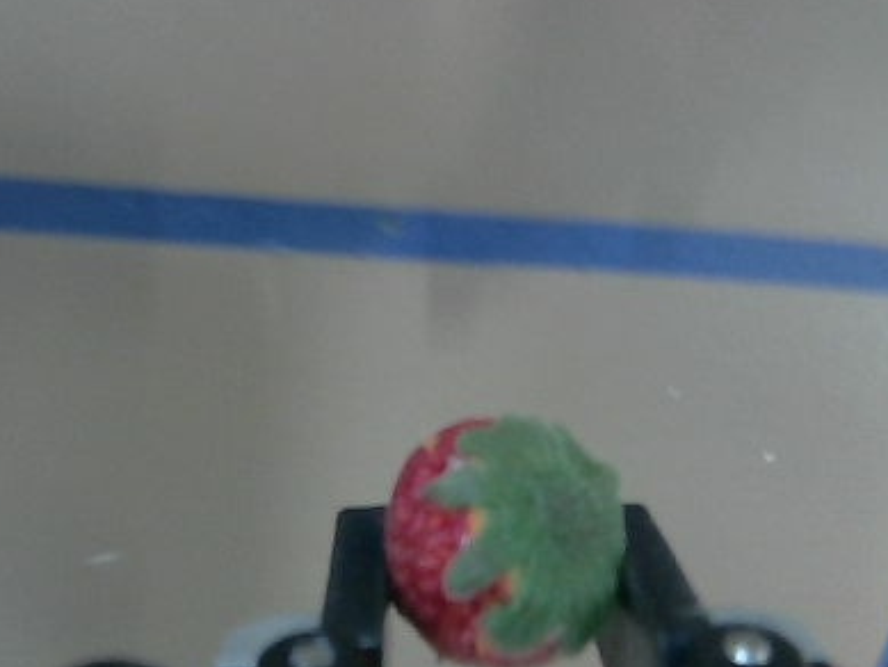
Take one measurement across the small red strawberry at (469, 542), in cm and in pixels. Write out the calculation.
Physical size ≈ 2.9 cm
Endpoints: (386, 542), (624, 542)
Apparent size = 624 − 386 = 238 px
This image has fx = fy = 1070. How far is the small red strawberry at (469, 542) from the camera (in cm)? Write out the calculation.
Depth = focal length × physical size / apparent size = 1070 × 2.9 / 238 = 13.0 cm
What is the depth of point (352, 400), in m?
0.207
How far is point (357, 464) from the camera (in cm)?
21.4
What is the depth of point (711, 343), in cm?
21.5
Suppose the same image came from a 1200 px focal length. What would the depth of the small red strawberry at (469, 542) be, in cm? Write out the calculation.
Depth = focal length × physical size / apparent size = 1200 × 2.9 / 238 = 14.6 cm
